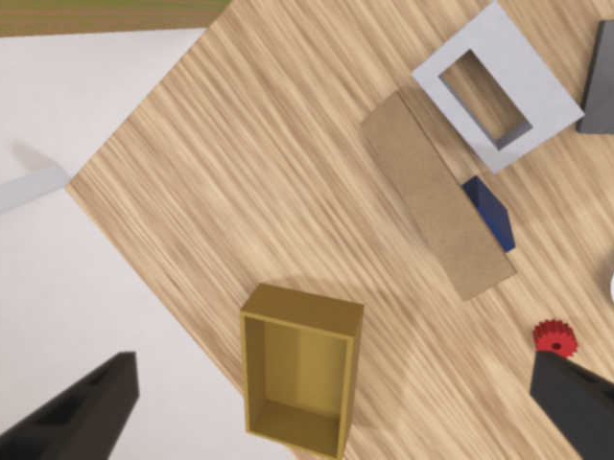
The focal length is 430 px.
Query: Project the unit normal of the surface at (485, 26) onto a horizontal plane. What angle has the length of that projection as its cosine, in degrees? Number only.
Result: 90
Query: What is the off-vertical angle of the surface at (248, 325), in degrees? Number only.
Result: 2
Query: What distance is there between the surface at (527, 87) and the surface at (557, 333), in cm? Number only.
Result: 25.6
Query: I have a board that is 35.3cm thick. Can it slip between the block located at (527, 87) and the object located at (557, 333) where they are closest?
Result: no
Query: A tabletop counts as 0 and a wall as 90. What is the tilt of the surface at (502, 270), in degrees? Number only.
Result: 37
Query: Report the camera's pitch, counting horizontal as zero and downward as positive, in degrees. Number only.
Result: 59
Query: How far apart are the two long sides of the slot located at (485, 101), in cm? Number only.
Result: 3.2
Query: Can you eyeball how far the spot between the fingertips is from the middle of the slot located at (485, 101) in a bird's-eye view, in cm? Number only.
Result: 5.0
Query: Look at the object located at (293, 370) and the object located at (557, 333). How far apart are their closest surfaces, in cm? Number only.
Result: 18.6
